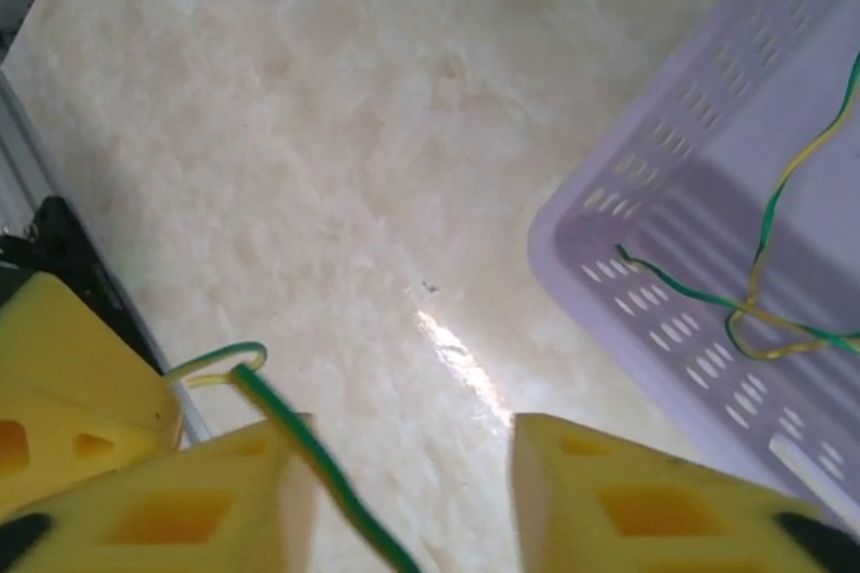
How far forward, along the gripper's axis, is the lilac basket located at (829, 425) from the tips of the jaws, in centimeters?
10.5 centimetres
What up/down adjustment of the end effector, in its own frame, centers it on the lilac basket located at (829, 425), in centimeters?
down by 10.2 centimetres
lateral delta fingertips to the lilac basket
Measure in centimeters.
right by 15.0 centimetres
